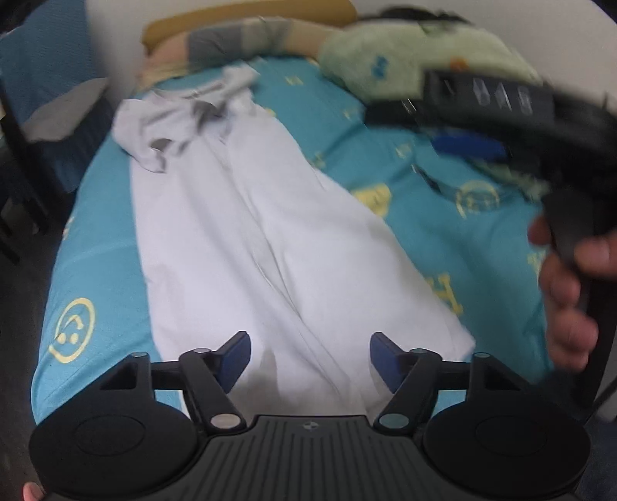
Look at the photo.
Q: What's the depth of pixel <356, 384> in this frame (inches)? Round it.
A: 8
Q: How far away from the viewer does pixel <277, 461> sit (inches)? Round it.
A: 2
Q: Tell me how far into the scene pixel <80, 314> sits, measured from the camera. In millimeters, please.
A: 232
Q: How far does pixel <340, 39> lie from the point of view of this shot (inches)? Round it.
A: 18
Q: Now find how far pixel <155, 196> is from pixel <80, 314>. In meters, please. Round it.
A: 0.17
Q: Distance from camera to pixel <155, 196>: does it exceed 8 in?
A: Yes
